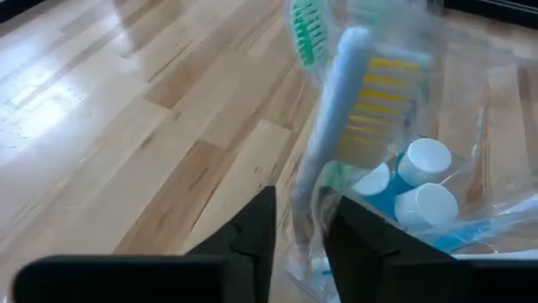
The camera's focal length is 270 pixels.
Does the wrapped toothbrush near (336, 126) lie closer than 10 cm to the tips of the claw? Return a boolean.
true
